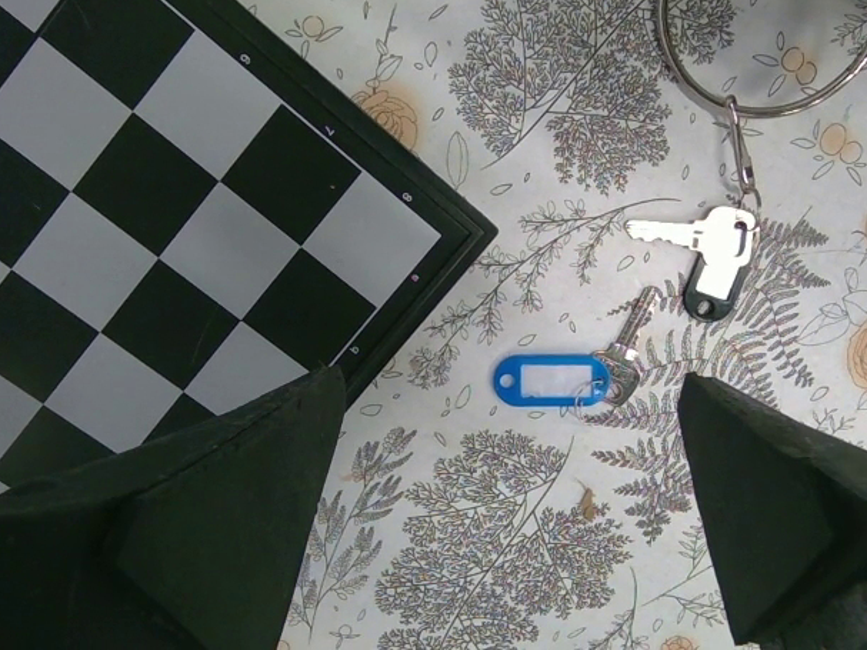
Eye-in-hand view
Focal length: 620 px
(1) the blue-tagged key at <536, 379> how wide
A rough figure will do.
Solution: 2 centimeters.
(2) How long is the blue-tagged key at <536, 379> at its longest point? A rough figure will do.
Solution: 5 centimeters.
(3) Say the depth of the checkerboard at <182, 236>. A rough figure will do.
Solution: 22 centimeters.
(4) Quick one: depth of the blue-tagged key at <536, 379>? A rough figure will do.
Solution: 26 centimeters.
